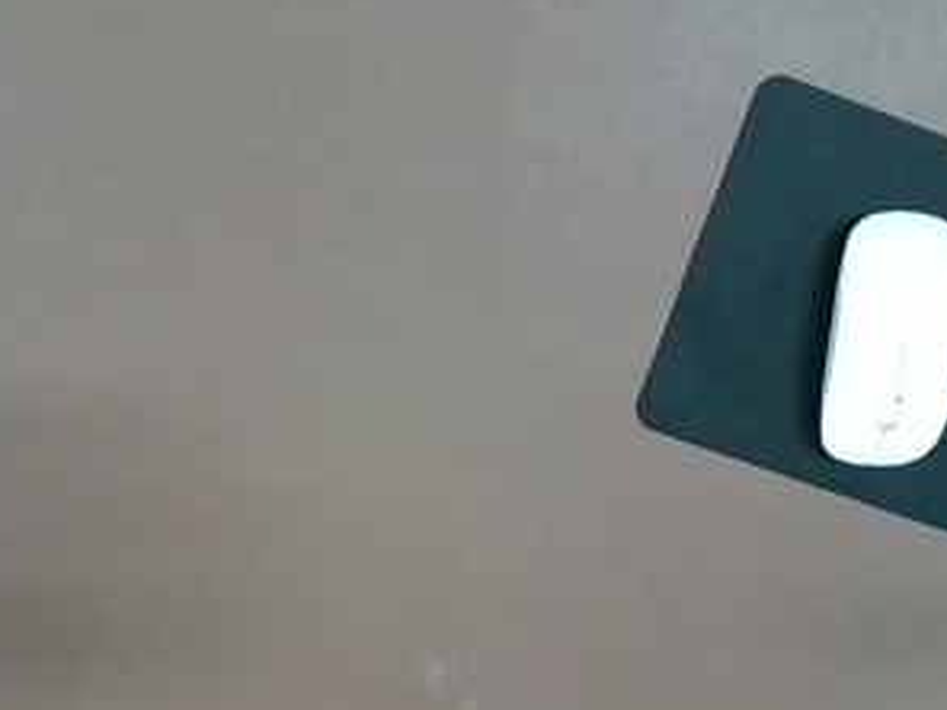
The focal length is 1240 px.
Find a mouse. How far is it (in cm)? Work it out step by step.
Location: (903, 276)
Edge pixels: (880, 465), (916, 212)
Span in the image = √((916 - 880)² + (465 - 212)²) = 256 px
Real span ≈ 11.2 cm
Distance from the camera = focal length · real span / span in the image = 1240 · 11.2 / 256 = 54.2 cm
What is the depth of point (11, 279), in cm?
53.9
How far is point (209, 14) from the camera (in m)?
0.518
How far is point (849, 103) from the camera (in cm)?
53.4
